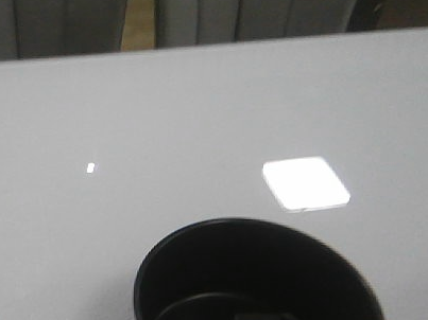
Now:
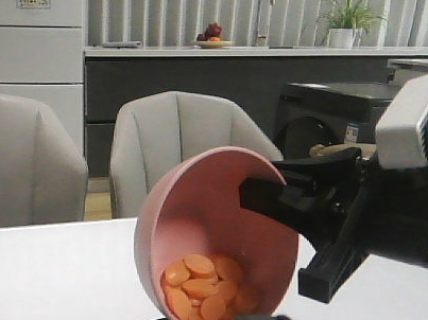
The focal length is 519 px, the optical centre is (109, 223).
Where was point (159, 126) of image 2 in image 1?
out of view
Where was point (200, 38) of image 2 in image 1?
out of view
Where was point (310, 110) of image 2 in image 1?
out of view
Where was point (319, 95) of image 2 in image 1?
out of view
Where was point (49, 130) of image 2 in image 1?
out of view
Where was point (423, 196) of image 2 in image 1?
out of view
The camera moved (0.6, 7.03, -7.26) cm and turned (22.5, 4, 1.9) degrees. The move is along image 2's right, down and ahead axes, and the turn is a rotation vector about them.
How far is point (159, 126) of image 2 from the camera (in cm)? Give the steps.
In image 1: out of view, so can't triangulate
Depth by eye ≈ 139.6 cm
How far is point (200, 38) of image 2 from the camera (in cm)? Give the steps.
In image 1: out of view, so can't triangulate
Depth by eye ≈ 351.8 cm
